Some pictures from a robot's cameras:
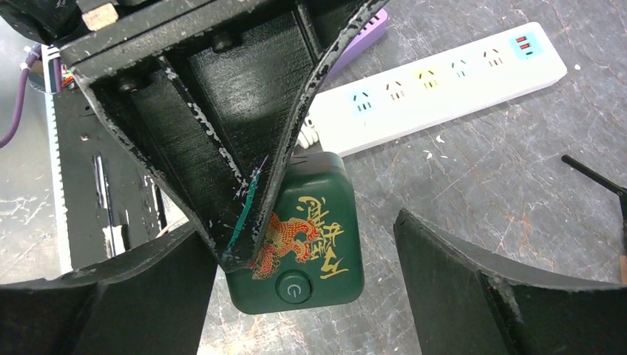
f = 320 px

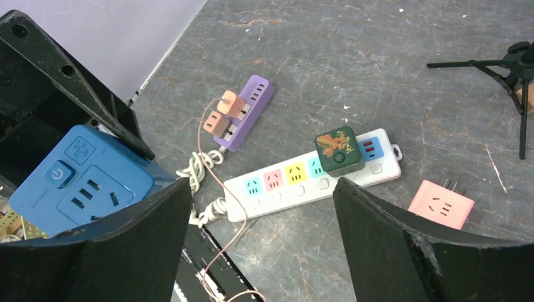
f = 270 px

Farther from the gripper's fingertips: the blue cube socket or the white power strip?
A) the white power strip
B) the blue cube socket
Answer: A)
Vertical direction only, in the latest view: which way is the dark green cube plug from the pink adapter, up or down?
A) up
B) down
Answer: A)
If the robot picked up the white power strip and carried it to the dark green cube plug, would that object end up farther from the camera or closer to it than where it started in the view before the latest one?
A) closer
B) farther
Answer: A)
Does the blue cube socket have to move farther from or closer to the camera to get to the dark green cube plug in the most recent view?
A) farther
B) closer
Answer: A)
